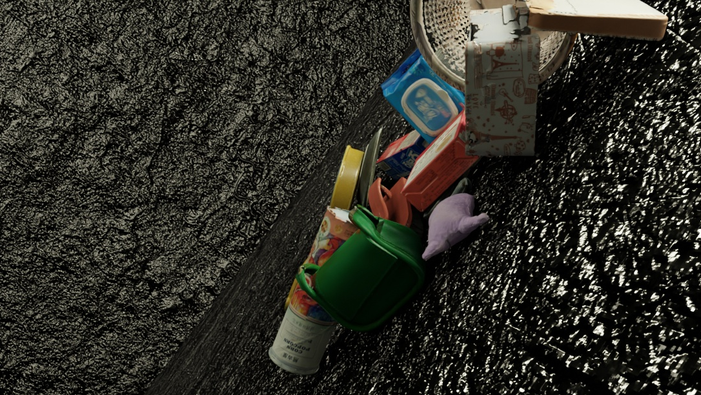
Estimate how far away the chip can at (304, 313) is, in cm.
77.3
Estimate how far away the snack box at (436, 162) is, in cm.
82.6
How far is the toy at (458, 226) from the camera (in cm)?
67.4
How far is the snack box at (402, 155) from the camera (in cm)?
105.6
